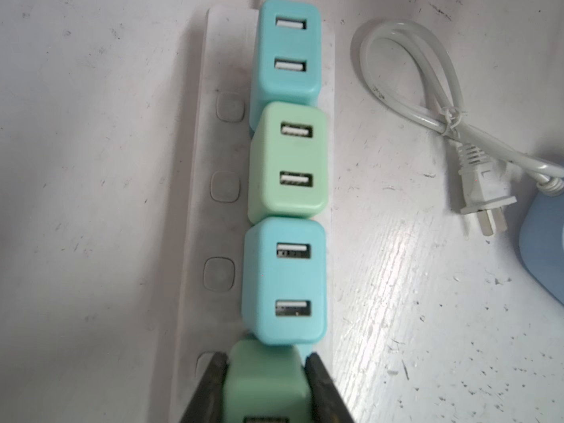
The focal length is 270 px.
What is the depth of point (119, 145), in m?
0.167
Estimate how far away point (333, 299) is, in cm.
16.7
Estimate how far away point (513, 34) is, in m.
0.216
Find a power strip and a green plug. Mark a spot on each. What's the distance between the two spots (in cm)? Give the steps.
Power strip: pixel (199, 226), depth ≈ 13.5 cm
Green plug: pixel (265, 396), depth ≈ 7.3 cm
Difference across the image ≈ 5.2 cm
Depth difference = 13.5 − 7.3 = 6.2 cm
Total distance = √(difference across the image² + depth difference²) = √(5.2² + 6.2²) = 8.1 cm
